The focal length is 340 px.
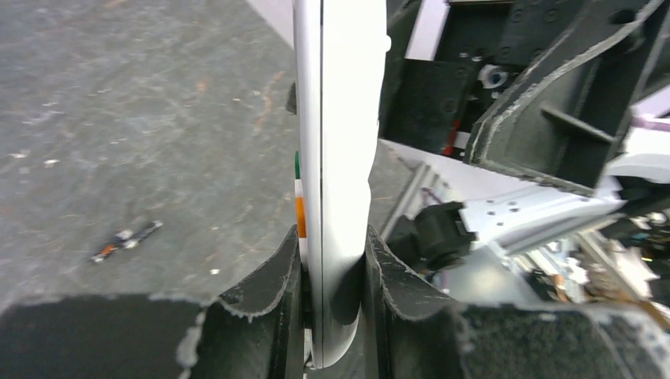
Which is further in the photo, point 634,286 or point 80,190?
point 634,286

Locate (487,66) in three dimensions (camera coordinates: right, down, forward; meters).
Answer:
(0.079, -0.066, 0.182)

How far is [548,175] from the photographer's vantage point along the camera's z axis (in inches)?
5.10

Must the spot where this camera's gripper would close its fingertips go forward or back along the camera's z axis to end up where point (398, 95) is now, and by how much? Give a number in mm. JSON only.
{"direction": "forward", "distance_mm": 52}

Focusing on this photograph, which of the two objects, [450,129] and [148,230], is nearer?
[450,129]

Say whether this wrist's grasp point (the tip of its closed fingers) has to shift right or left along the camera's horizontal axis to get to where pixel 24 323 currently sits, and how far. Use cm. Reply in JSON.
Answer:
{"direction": "left", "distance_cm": 2.8}

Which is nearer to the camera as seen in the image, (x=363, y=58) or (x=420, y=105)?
(x=363, y=58)

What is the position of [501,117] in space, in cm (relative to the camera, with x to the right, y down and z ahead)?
(4.8, -2.1, 10.0)

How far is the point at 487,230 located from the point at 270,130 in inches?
14.32

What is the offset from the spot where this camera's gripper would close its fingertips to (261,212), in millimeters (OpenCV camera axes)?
(-107, 13, 323)

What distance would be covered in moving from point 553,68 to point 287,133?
502mm

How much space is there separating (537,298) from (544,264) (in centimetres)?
14.9

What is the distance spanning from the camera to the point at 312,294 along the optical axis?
11.1 centimetres

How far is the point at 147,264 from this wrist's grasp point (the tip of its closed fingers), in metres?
0.295

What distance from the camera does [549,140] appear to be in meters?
0.126

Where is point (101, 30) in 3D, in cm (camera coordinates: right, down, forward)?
(-33.0, -22.0, 46.5)

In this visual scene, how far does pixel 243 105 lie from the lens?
55.4cm

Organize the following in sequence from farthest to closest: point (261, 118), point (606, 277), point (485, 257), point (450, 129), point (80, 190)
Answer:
point (606, 277) → point (485, 257) → point (261, 118) → point (80, 190) → point (450, 129)

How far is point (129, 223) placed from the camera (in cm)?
36.7

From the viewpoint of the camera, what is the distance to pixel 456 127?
183 millimetres

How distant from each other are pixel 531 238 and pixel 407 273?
80.4cm

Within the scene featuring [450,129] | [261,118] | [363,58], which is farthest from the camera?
[261,118]

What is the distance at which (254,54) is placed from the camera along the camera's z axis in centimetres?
63.4

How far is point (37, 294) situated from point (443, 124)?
36.2 cm

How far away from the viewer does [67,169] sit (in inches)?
14.02

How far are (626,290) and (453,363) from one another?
1516 millimetres

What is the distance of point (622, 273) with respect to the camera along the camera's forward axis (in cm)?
115.6
